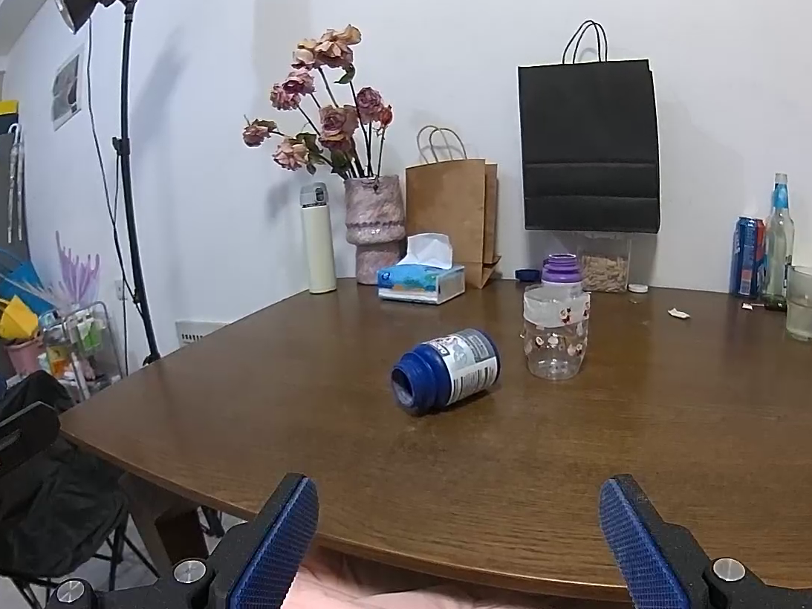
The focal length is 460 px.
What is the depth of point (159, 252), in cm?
134.0
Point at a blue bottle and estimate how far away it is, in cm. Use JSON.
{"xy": [451, 368], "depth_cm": 41.6}
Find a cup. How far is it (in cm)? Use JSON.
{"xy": [810, 284], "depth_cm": 53.9}
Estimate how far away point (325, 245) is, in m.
0.925
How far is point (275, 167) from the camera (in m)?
1.084
